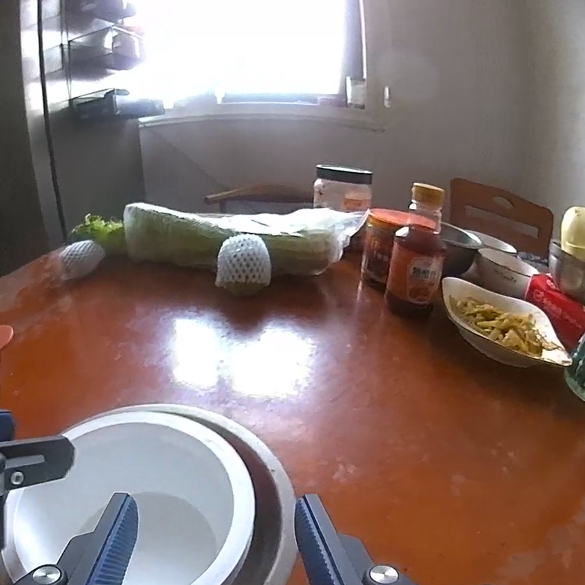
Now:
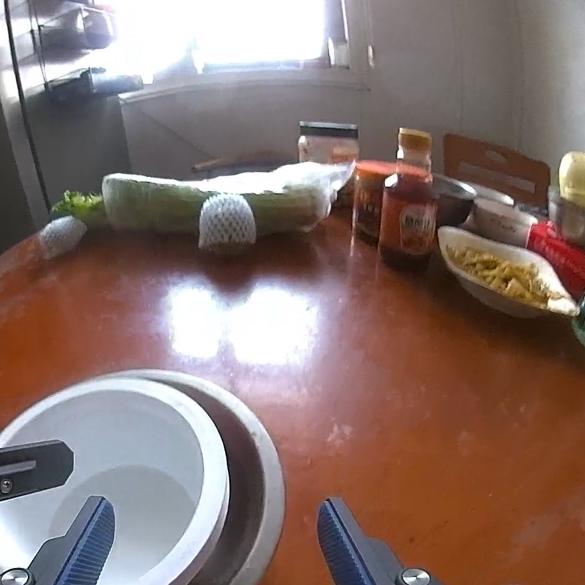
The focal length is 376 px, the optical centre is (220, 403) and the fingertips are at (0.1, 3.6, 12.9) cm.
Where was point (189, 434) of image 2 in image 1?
[217, 468]
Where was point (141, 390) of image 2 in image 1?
[170, 425]
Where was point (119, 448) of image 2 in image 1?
[146, 477]
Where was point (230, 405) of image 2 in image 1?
[250, 443]
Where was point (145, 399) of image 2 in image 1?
[174, 433]
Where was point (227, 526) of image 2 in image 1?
[250, 554]
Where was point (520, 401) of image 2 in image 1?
[512, 445]
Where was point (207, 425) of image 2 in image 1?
[235, 462]
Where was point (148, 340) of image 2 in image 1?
[166, 372]
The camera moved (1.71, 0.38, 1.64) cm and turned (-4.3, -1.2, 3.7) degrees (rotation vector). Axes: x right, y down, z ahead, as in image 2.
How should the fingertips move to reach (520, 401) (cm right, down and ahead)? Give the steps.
In image 1: (512, 445)
Lens distortion: too large to triangulate
Estimated depth ≈ 21.1 cm
Right of the camera ≈ 22.1 cm
Down from the camera ≈ -0.2 cm
Offset = (right, down, depth) − fingertips = (22.1, -0.2, 21.1) − (0.1, 3.6, 12.9) = (22.0, -3.8, 8.2) cm
Would closing now pinch that exact spot? no
